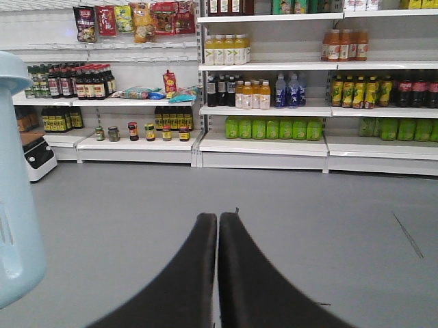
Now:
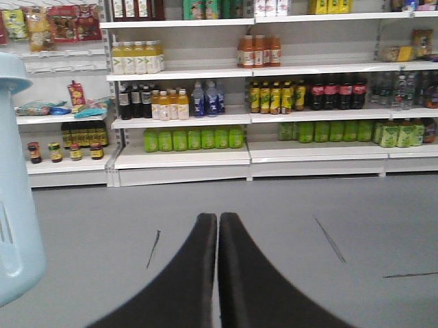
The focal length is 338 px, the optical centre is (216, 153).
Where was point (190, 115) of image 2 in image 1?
[271, 105]
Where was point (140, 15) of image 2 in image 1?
[233, 10]
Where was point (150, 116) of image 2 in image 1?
[234, 105]
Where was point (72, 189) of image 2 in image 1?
[161, 166]
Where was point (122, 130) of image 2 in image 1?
[205, 117]
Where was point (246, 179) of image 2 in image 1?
[321, 171]
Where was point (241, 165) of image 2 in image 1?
[318, 157]
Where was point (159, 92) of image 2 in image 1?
[244, 82]
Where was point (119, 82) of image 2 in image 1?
[207, 72]
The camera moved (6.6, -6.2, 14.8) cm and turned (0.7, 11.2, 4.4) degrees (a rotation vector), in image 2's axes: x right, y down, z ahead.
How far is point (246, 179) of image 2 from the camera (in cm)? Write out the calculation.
Match in image 1: (321, 171)
Lens distortion: small
Without the rotation = (321, 171) rotated by (-0.7, -11.2, -4.4) degrees = (253, 169)
Disparity in y = 169 − 179 = -10 px
Pixels from centre = 169 − 153 = 16 px
Depth = (focal length × move down − pixels from centre × move ahead) ÷ disparity = (338 × (-6.2) − 16 × 14.8) ÷ (-10) = (-2095.6 − 236.8) ÷ (-10) = -2332.4 ÷ (-10) = 233.2 cm
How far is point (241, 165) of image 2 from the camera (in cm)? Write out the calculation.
Match in image 1: (318, 157)
Lens distortion: small
Without the rotation = (318, 157) rotated by (-0.7, -11.2, -4.4) degrees = (249, 156)
Disparity in y = 156 − 165 = -9 px, too small to triangulate
Depth ≈ 226.4 cm
